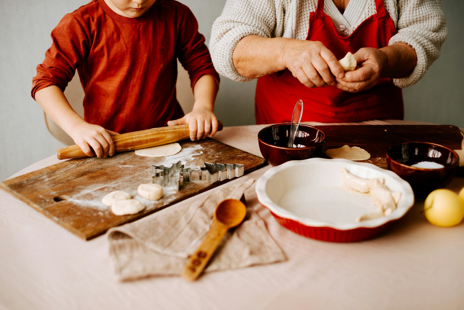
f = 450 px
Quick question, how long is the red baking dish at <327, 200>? 26.8 cm
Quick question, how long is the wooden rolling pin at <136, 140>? 39.8 cm
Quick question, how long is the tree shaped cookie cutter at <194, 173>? 18.8 cm
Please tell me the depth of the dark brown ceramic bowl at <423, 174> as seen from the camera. 78.0 cm
